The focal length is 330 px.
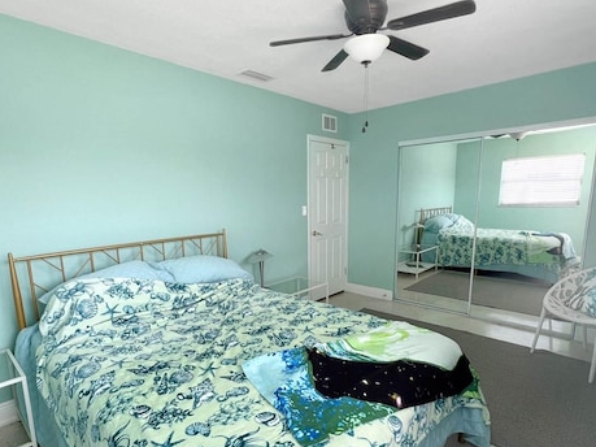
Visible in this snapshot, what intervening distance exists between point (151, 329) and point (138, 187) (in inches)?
48.5

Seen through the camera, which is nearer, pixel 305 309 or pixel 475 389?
pixel 475 389

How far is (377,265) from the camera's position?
4741mm

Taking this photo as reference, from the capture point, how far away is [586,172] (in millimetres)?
3366

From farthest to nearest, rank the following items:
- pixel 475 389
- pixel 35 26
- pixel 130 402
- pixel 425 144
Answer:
pixel 425 144 > pixel 35 26 > pixel 475 389 > pixel 130 402

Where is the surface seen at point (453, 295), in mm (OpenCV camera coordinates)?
(1987, 949, 4296)

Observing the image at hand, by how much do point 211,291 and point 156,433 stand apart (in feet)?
4.74

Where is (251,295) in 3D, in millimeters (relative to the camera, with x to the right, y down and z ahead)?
(-385, 598, 2650)

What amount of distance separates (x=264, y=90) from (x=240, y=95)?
35cm

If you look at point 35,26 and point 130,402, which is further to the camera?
point 35,26

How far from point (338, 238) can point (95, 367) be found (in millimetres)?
3722

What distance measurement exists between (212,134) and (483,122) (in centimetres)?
288

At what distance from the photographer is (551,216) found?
365 centimetres

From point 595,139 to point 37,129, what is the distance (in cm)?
458

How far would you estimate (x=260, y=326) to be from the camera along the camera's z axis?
2.06 m

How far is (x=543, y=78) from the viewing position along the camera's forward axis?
136 inches

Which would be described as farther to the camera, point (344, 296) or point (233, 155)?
point (344, 296)

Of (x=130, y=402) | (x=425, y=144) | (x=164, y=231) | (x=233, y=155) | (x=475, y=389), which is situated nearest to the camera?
(x=130, y=402)

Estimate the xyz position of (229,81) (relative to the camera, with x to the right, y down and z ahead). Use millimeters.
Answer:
(-683, -1367, 3382)

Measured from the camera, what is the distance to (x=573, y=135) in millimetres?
3421

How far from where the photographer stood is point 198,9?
2.14 metres

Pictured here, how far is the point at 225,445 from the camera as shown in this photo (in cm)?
106

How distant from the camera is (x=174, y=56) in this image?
2.82m
